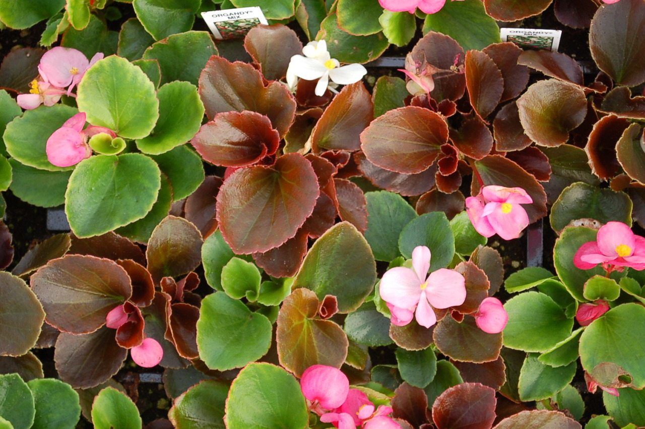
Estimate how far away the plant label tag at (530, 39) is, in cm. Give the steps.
Edge pixels: (500, 35), (559, 41)
Real size ≈ 2.6 cm
Size in the image = √((559 − 500)² + (41 − 35)²) = 59 px
Focal length ≈ 1630 px
Distance from the camera = focal length × real size / size in the image = 1630 × 2.6 / 59 = 71.8 cm
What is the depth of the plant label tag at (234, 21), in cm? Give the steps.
Edge pixels: (207, 26), (266, 19)
Real size ≈ 2.6 cm
Size in the image = √((266 − 207)² + (26 − 19)²) = 59 px
Distance from the camera = focal length × real size / size in the image = 1630 × 2.6 / 59 = 71.8 cm
